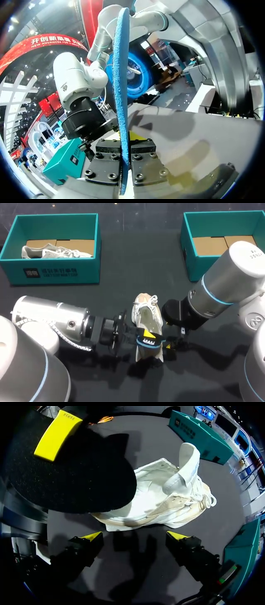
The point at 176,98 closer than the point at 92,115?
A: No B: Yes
A
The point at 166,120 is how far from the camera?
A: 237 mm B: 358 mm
B
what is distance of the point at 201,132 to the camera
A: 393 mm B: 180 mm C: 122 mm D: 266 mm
B
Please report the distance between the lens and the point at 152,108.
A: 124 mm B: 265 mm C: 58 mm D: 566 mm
D
